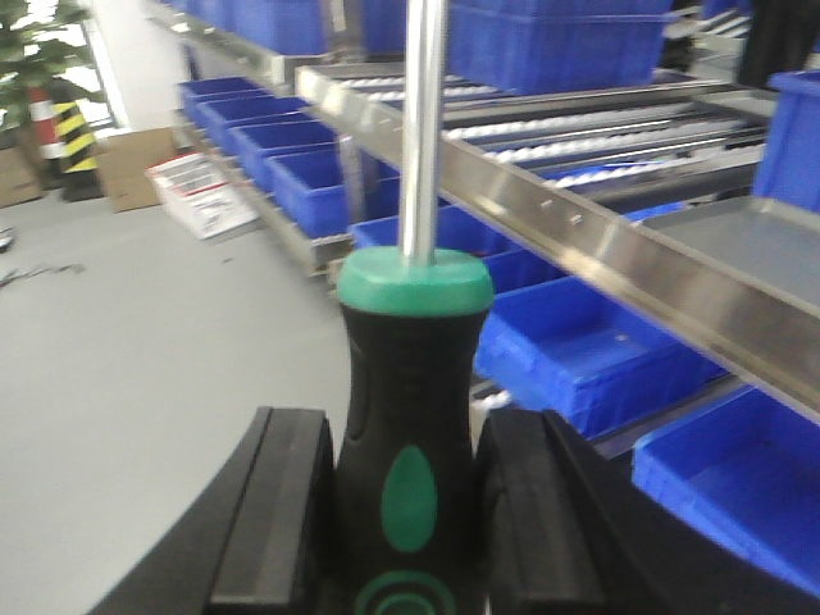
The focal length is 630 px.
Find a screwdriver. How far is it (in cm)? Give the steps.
Location: (417, 300)
Opposite edges: (342, 306), (488, 308)
Size in pixels = sqrt((488 - 342)**2 + (308 - 306)**2) = 146 px
Actual size ~ 2.5 cm
Distance from the camera = focal length * actual size / size in pixels = 630 * 2.5 / 146 = 10.8 cm
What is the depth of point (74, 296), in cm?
250.6
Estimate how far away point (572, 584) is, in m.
0.070
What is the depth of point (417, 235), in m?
0.105
